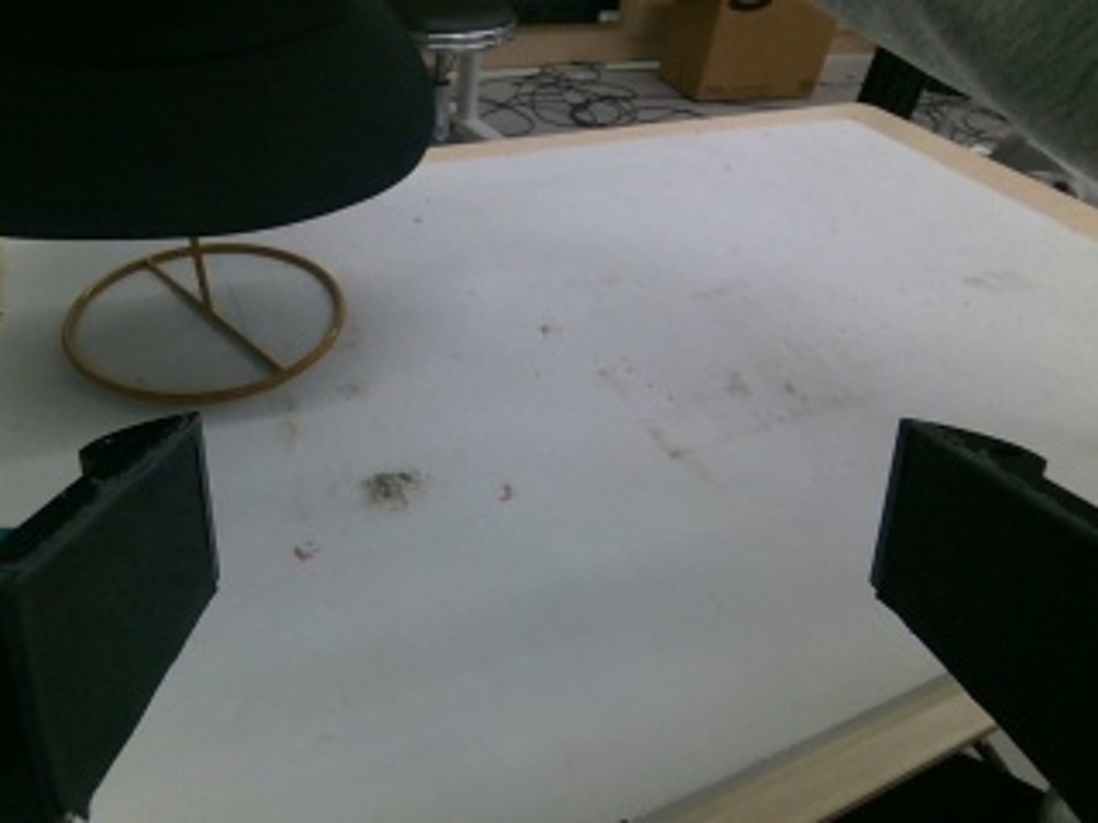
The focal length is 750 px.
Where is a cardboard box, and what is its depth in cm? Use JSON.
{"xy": [746, 46], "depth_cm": 255.5}
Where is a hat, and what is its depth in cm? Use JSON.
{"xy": [18, 118], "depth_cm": 25.7}
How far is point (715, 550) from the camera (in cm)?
33.8
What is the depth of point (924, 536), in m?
0.089
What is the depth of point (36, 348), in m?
0.417
